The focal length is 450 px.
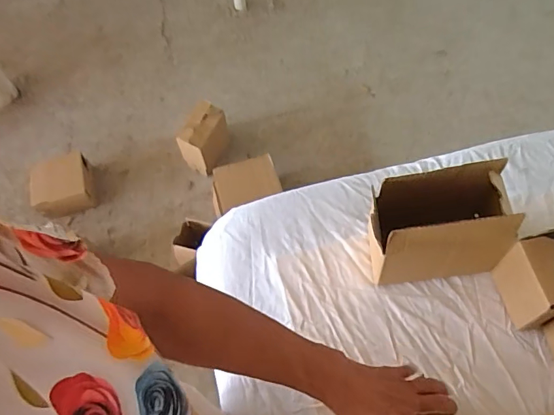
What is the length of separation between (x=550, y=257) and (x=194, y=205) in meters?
1.18

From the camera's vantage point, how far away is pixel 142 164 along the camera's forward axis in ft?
5.29

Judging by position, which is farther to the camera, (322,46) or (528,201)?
(322,46)

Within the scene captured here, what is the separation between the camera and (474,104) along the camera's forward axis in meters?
1.60

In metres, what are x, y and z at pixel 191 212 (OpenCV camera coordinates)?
(-0.286, 0.016, 1.548)

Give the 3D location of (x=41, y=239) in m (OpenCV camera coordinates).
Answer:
(-0.145, 0.020, 0.293)

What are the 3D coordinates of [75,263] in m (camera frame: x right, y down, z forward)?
(-0.130, 0.036, 0.306)

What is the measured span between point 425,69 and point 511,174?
4.003 feet

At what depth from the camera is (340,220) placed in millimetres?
742

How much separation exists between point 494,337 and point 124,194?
1191mm

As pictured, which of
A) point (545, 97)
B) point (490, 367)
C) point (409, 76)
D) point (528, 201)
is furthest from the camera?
point (409, 76)

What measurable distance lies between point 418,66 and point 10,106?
64.96 inches

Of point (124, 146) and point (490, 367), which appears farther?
point (124, 146)

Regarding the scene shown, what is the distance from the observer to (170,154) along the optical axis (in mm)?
1635

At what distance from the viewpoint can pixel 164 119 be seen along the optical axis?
176.3 centimetres

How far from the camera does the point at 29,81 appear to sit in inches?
75.47

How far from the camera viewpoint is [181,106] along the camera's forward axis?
176.7 cm

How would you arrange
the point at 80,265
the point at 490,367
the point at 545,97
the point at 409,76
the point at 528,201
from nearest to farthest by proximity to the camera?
the point at 80,265 → the point at 490,367 → the point at 528,201 → the point at 545,97 → the point at 409,76

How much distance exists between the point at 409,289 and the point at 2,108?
5.997 ft

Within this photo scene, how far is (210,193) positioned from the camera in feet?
5.10

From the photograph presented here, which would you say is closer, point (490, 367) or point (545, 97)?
point (490, 367)

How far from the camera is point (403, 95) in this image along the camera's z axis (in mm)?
1684

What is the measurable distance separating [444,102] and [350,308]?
124.1cm
